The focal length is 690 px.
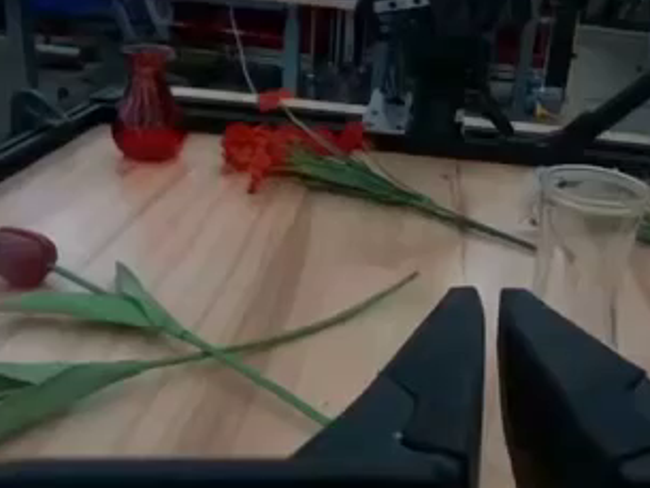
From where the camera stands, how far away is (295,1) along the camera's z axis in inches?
111.87

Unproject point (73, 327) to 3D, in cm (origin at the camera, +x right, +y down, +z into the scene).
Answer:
(-14.4, 4.8, 43.2)

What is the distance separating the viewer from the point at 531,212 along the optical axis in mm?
613

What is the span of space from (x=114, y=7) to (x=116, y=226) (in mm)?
3763

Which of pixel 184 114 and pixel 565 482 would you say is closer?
pixel 565 482

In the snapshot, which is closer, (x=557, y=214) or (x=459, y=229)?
(x=557, y=214)

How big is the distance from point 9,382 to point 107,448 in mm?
58

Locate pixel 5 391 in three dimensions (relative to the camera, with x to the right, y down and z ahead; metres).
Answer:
(-0.148, 0.069, 0.356)

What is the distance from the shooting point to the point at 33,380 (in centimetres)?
35.8

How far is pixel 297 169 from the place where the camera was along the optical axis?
25.48 inches

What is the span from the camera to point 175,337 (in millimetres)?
424

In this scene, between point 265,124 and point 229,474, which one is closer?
point 229,474

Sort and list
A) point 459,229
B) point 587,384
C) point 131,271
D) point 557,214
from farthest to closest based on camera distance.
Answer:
point 459,229 > point 131,271 > point 557,214 > point 587,384

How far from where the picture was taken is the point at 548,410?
76 mm

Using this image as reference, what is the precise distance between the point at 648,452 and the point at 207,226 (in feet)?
1.712

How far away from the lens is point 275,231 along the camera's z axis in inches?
22.00

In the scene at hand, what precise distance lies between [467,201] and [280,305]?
0.248 metres

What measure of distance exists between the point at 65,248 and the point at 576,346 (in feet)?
1.609

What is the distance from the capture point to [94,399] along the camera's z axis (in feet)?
1.226

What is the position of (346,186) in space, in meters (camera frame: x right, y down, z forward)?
(0.021, -0.053, 0.640)

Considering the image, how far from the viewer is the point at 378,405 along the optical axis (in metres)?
0.070

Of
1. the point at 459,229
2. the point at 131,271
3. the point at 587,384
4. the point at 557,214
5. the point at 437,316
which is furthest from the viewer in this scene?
the point at 459,229

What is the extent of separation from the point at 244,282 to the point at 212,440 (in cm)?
15.3
